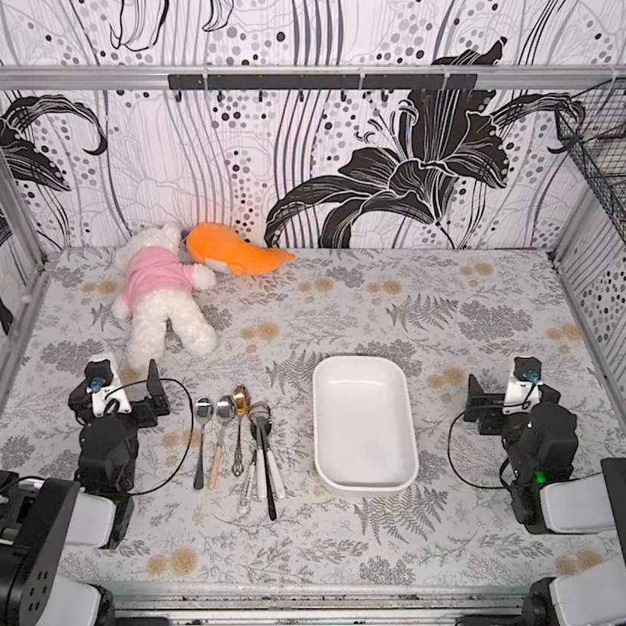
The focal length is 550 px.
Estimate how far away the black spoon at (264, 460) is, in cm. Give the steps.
Edge pixels: (259, 403), (268, 516)
Actual size ≈ 19.8 cm
Size in pixels = sqrt((268 - 259)^2 + (516 - 403)^2) = 113 px
Depth = focal length * actual size / size in pixels = 550 * 19.8 / 113 = 96.4 cm
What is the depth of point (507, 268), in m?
1.216
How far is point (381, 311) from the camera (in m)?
1.138
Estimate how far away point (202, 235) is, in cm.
118.9
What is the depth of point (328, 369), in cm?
97.9
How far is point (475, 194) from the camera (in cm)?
116.7
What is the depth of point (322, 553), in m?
0.837
